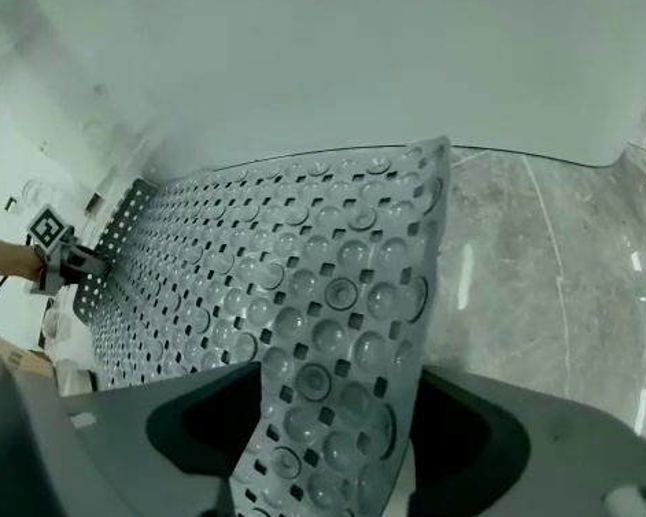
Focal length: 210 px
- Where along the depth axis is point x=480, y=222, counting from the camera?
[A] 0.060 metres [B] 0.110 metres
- [B]
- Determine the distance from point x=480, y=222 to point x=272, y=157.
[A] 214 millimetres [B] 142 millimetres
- [A]
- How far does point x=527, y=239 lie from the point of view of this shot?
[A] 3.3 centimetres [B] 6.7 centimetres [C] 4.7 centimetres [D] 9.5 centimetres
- [D]
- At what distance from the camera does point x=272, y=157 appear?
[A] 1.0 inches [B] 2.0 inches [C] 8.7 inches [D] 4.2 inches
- [C]
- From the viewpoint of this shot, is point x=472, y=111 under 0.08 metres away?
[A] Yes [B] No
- [B]
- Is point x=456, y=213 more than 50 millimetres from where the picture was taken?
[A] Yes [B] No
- [A]
